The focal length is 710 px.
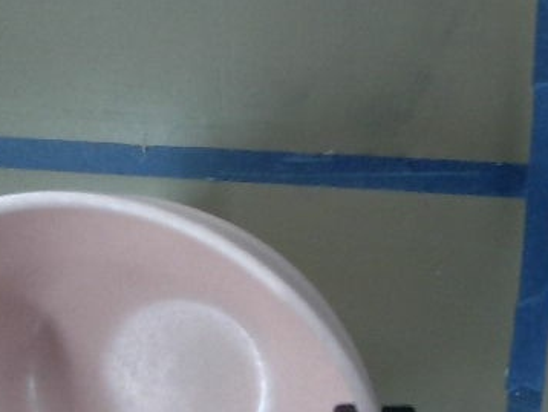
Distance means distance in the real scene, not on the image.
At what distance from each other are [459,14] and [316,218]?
0.230 ft

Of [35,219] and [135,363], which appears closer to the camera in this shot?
[35,219]

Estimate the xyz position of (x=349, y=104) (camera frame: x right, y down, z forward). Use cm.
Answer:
(2.2, -2.9, 20.1)

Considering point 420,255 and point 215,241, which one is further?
point 420,255

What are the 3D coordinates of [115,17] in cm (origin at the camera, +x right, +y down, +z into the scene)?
(-4.7, -5.6, 21.2)

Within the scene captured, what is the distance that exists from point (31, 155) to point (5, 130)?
0.011 meters

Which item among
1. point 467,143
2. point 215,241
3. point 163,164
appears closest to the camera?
point 215,241

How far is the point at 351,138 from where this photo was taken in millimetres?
202

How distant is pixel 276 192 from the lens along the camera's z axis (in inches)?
8.27

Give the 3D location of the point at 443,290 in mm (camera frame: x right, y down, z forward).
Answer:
(49, 24, 204)

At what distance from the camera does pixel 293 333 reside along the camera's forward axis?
0.174m

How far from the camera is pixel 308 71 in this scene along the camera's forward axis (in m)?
0.202

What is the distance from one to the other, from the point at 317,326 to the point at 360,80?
0.085 metres

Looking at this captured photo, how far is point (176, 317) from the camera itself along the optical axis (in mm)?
187

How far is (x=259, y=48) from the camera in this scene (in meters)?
0.204

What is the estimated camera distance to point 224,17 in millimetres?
205

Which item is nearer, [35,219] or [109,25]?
[35,219]

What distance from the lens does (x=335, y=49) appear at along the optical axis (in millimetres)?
199

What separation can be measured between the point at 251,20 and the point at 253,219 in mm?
58

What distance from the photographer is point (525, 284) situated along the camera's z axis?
0.198m

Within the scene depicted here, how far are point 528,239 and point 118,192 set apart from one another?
4.84 inches

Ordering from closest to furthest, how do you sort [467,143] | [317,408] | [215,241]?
[215,241] < [317,408] < [467,143]
